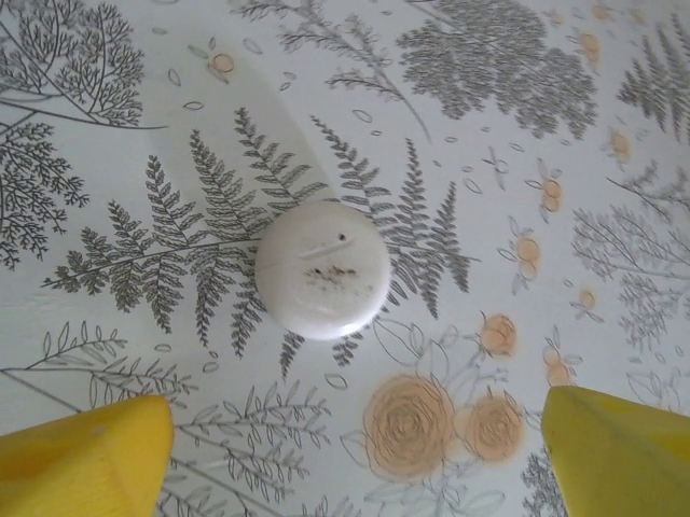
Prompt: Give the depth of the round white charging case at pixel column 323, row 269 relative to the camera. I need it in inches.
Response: 5.6 inches

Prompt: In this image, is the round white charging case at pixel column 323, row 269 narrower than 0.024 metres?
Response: no

